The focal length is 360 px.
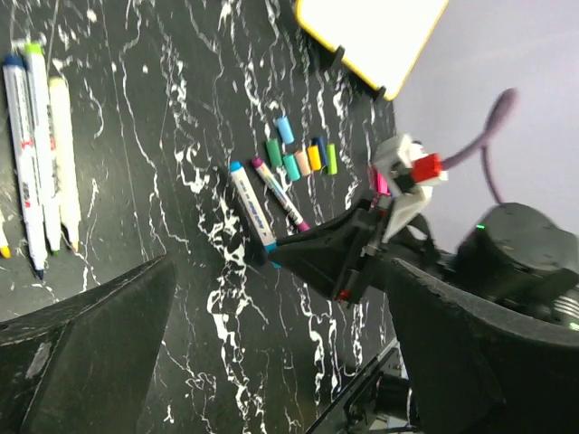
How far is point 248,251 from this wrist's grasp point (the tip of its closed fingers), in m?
0.222

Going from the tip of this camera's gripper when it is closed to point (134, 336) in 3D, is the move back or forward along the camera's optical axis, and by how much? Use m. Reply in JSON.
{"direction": "back", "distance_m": 0.040}

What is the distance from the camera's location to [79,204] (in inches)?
9.48

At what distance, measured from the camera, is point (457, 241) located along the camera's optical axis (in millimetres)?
716

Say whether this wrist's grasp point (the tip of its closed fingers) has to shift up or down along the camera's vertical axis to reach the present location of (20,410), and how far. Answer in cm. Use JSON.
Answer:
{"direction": "down", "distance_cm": 1.6}

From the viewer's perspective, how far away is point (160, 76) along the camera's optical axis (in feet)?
0.971

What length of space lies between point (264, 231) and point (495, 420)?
30.1cm

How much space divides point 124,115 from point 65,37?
60mm

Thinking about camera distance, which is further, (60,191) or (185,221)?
(185,221)

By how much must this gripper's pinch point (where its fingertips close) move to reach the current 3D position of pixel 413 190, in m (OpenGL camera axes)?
(0.101, 0.041, -0.119)

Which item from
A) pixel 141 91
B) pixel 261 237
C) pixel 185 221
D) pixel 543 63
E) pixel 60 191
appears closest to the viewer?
pixel 60 191

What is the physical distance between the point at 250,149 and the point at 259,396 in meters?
0.260

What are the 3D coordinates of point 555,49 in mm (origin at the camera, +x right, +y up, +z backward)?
(457, 285, -588)

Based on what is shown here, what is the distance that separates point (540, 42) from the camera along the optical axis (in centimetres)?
59.8

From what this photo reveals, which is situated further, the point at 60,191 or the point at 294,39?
the point at 294,39

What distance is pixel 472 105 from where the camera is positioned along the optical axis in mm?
671

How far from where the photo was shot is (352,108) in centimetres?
57.2

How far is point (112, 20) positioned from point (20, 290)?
0.667 feet

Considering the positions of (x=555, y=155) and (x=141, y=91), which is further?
(x=555, y=155)

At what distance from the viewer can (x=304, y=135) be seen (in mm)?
459

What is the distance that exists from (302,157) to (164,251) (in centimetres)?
21.7

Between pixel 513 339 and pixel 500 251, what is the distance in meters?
0.198

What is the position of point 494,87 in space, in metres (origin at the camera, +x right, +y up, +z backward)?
(0.389, 0.243, -0.646)

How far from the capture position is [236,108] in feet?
1.199

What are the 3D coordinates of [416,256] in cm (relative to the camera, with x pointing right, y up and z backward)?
(11.3, -3.1, -29.9)

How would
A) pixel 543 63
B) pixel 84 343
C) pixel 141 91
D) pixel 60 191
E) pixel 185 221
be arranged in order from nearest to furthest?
pixel 84 343, pixel 60 191, pixel 141 91, pixel 185 221, pixel 543 63

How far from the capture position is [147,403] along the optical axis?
272 mm
